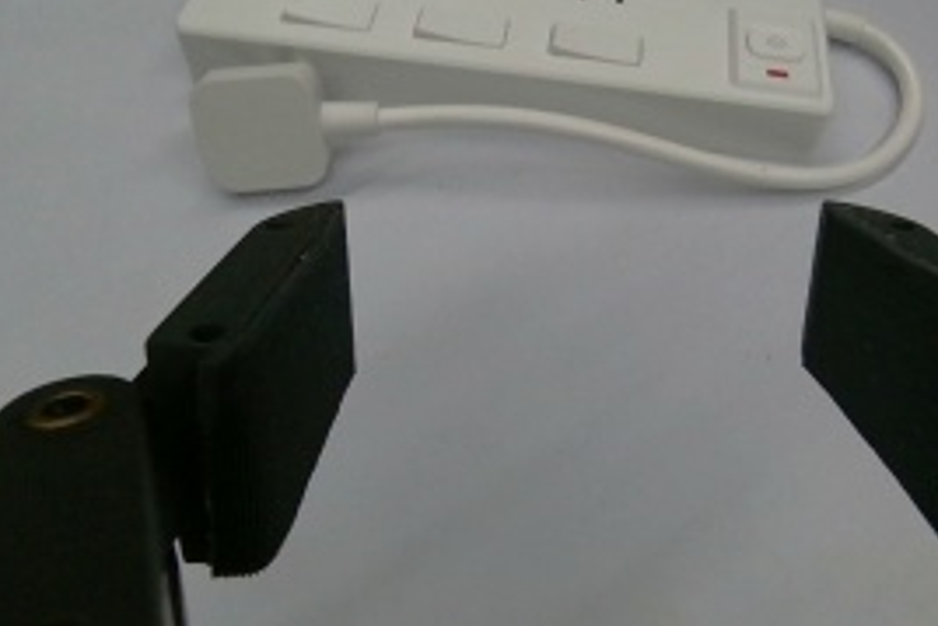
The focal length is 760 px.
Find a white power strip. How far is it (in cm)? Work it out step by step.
Pixel: (638, 29)
Endpoints: (184, 42), (820, 7)
Apparent size = √((820 - 184)² + (42 - 7)²) = 637 px
True size ≈ 21.4 cm
Distance = focal length · true size / apparent size = 760 · 21.4 / 637 = 25.5 cm
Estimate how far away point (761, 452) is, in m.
0.201
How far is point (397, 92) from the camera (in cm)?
25.3
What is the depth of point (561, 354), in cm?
21.4
